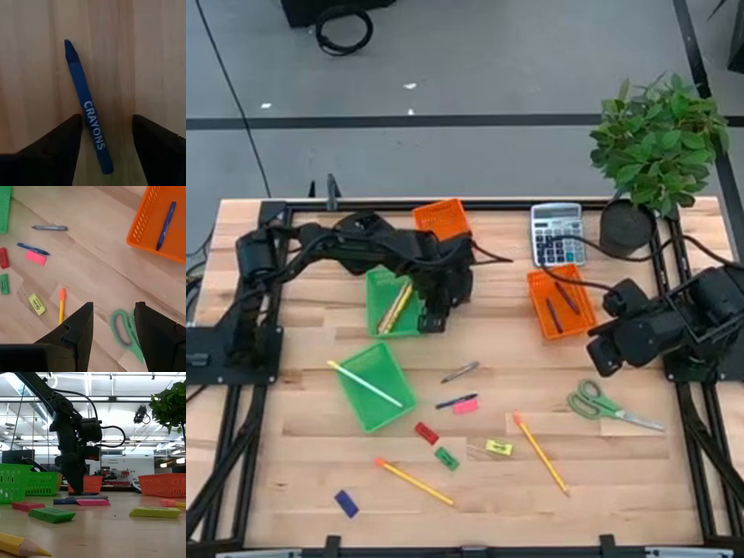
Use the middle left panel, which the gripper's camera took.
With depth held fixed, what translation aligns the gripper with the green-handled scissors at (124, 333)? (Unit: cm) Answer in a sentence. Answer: Shift it 3.5 centimeters right and 14.5 centimeters down.
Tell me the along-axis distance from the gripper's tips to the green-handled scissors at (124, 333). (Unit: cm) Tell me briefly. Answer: 16.0 centimeters more.
